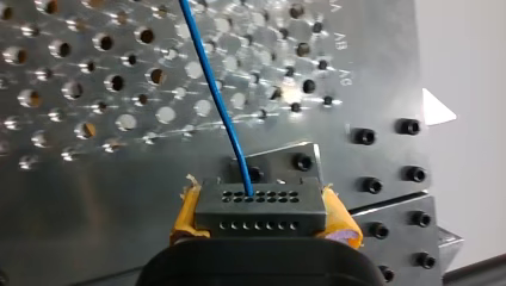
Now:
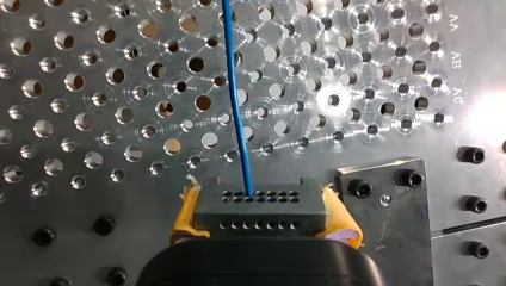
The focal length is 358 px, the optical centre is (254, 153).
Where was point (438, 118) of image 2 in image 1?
[327, 101]
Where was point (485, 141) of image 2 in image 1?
[373, 122]
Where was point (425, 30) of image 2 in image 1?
[306, 12]
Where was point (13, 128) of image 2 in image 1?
out of view
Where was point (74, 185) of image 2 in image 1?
out of view
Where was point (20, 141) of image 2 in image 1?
out of view
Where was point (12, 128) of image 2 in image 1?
out of view
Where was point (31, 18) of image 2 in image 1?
out of view
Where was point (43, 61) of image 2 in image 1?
out of view
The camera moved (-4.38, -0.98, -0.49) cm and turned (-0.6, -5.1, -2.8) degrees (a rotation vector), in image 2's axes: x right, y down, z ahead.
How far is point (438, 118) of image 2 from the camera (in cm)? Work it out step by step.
Same point in image 1: (327, 101)
Lens distortion: small
With the camera's turn undone = (327, 101) rotated by (0.6, 5.1, 2.8) degrees = (364, 100)
Disparity in x = 364 − 438 = -74 px
Pixels from centre = 364 − 254 = 110 px
Depth = (focal length × move right − pixels from centre × move ahead) / disparity = (358 × (-4.38) − 110 × (-0.49)) / (-74) = (-1568.04 − (-53.9)) / (-74) = -1514.14 / (-74) = 20.5 cm
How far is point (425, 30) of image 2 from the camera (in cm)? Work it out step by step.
Same point in image 1: (306, 12)
Lens distortion: small
With the camera's turn undone = (306, 12) rotated by (0.6, 5.1, 2.8) degrees = (346, 9)
Disparity in x = 346 − 425 = -79 px
Pixels from centre = 346 − 254 = 92 px
Depth = (focal length × move right − pixels from centre × move ahead) / disparity = (358 × (-4.38) − 92 × (-0.49)) / (-79) = (-1568.04 − (-45.08)) / (-79) = -1522.96 / (-79) = 19.3 cm
